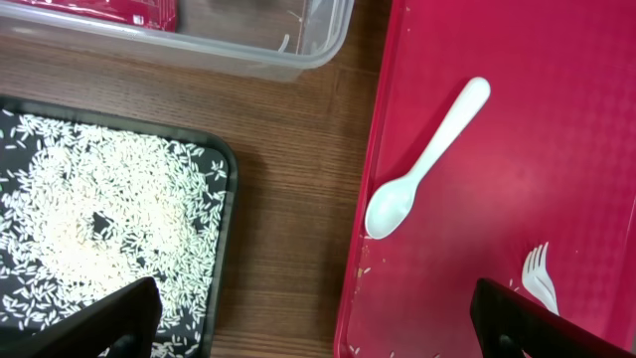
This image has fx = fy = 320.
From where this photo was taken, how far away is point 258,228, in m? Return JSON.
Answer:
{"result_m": 0.253}
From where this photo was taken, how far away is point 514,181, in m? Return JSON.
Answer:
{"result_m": 0.287}
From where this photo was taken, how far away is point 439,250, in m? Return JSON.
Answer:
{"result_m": 0.280}
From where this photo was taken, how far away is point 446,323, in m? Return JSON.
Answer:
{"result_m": 0.289}
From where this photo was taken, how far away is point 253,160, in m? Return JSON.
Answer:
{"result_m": 0.247}
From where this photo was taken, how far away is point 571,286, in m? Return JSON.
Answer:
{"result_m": 0.309}
